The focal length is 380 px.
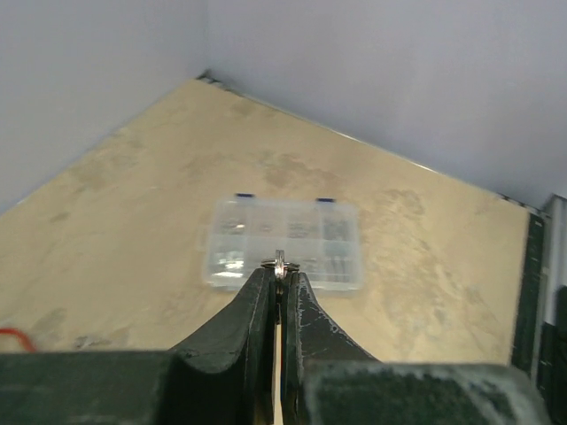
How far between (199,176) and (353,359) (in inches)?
23.22

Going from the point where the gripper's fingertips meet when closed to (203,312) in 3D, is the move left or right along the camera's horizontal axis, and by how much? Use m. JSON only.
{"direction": "left", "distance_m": 0.100}

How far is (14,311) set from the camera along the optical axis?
0.47m

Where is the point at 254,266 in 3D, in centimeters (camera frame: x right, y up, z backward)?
(-3.6, -6.8, -48.9)

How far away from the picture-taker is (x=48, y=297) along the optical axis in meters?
0.48

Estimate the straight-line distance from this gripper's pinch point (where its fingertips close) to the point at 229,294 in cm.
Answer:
36.5

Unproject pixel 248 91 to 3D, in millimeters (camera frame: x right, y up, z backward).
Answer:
(-77, 268, -851)

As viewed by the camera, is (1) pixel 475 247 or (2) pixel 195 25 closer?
(1) pixel 475 247

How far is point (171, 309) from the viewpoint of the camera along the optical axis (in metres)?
0.48

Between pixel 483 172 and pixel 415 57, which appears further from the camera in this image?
pixel 483 172

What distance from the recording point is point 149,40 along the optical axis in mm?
678

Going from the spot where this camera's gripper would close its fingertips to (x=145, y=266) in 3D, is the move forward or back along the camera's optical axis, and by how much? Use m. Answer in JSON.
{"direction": "forward", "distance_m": 0.370}

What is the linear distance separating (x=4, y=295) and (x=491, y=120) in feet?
2.46

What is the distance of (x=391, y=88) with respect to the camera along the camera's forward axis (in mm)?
672

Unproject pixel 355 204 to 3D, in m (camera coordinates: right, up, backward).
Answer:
(0.118, 0.014, -0.616)

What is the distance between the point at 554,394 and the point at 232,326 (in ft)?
1.70

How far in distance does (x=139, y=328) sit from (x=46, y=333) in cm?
10.4

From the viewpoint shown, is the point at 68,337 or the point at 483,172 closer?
the point at 68,337

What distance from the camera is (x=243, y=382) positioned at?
0.06 metres

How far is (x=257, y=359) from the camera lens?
0.257ft

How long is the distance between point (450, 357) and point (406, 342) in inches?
2.24

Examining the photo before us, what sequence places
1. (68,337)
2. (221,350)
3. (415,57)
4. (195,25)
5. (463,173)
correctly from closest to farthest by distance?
(221,350)
(68,337)
(415,57)
(463,173)
(195,25)

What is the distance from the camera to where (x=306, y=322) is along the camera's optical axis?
0.09 metres

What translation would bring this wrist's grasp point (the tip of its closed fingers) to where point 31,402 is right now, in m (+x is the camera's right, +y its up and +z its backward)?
(-0.020, 0.010, 0.117)

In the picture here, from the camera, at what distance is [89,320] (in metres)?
0.47

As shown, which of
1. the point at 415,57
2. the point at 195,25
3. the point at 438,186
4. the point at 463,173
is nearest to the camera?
the point at 415,57

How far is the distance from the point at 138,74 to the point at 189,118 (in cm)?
11.1
